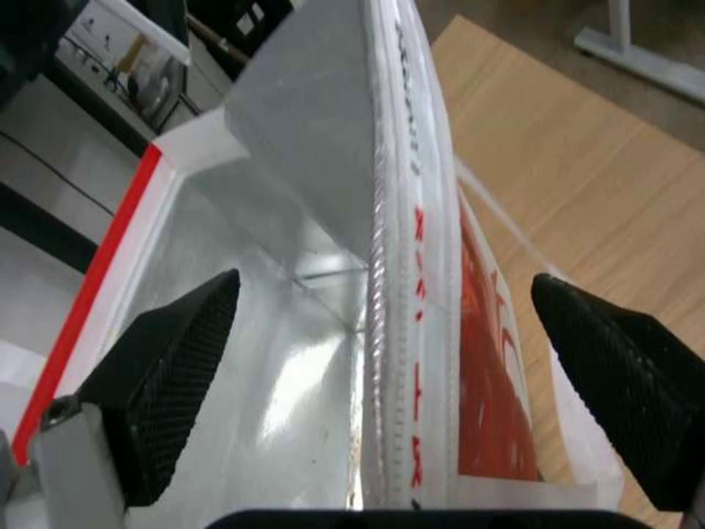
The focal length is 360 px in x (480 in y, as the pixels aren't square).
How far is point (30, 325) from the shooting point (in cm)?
64.0

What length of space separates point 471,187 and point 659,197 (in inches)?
7.15

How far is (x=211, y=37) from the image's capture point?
2.181 metres

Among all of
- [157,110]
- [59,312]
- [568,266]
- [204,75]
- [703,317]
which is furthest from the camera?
[204,75]

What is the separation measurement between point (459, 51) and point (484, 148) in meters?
0.176

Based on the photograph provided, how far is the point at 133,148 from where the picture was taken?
106.3 centimetres

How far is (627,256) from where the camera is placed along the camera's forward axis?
303 millimetres

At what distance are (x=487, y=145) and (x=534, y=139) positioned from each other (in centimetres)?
5.8

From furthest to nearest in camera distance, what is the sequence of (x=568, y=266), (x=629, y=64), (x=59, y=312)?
(x=629, y=64) > (x=59, y=312) > (x=568, y=266)

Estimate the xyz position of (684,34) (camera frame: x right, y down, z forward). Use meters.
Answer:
(1.010, -0.529, 1.069)

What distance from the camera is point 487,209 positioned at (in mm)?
411

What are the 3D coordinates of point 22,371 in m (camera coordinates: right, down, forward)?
(-0.562, 0.133, 0.607)

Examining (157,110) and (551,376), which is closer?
(551,376)

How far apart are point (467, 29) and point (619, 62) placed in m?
0.933

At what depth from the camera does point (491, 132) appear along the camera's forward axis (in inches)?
17.73

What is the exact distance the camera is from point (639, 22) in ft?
3.866

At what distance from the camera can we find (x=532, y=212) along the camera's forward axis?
37.4 centimetres

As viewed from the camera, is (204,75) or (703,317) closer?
(703,317)

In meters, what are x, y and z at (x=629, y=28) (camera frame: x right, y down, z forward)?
(0.891, -0.575, 1.126)

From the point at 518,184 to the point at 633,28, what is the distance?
1217 mm

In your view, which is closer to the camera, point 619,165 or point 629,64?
point 619,165

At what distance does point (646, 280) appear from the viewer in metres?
0.288

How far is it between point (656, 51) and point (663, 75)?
127mm
